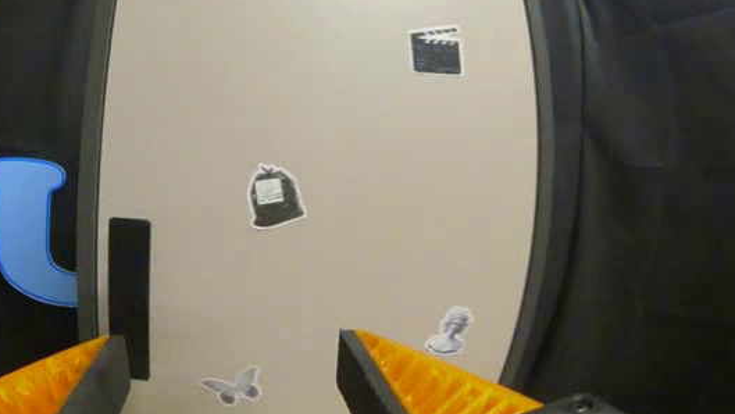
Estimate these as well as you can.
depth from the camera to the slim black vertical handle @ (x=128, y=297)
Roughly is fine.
Roughly 0.29 m.
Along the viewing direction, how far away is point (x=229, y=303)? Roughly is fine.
Roughly 0.31 m.
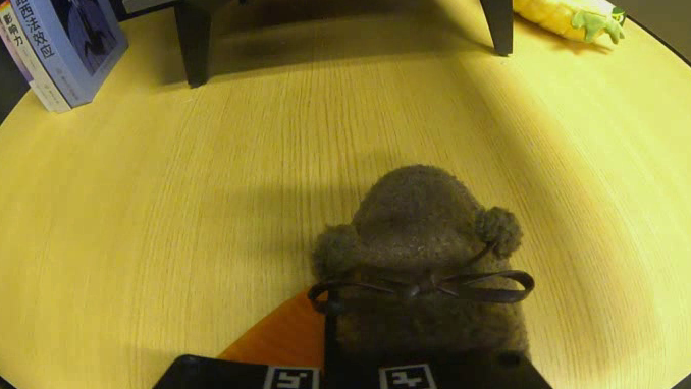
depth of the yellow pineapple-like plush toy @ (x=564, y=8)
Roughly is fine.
Roughly 0.27 m.
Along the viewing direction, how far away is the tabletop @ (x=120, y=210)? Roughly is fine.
Roughly 0.24 m.
